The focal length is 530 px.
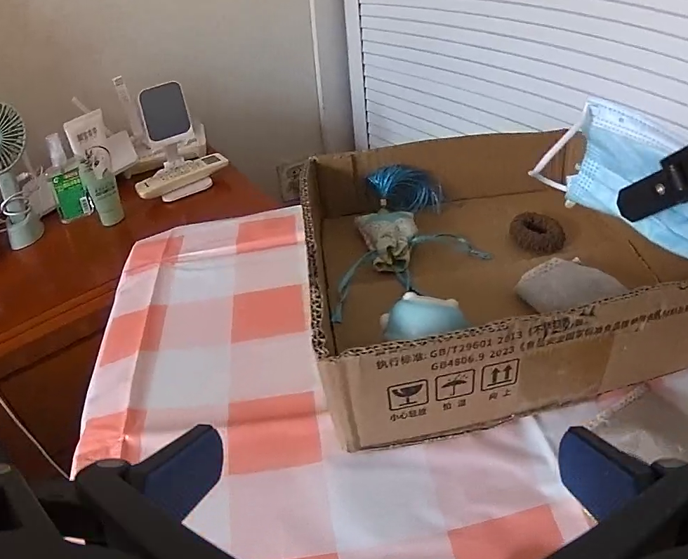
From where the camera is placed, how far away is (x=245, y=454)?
289mm

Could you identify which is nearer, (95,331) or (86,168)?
(95,331)

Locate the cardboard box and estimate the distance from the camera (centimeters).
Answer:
(510, 376), 25.8 centimeters

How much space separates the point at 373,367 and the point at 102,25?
82.7cm

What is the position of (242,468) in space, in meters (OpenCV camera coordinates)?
(-0.059, 0.107, 0.282)

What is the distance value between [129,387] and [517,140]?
0.383m

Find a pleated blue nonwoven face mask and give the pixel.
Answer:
(619, 154)

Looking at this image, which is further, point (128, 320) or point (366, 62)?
point (366, 62)

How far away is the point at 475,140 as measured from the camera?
1.464 feet

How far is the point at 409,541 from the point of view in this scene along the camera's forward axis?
236 millimetres

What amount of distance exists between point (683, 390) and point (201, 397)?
0.314m

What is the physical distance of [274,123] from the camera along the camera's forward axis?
3.399 feet

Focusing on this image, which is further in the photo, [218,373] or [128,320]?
[128,320]

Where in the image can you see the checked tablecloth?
(229, 327)

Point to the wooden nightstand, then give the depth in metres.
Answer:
[67, 271], 0.585 metres

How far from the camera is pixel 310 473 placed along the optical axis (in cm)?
27.6

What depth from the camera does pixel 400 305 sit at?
28.8 cm

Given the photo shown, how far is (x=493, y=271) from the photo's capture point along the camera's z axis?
0.376 metres

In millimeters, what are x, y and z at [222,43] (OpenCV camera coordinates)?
(-233, -441, 894)

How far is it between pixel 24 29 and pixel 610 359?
3.044ft

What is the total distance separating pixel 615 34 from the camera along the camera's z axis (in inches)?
19.78
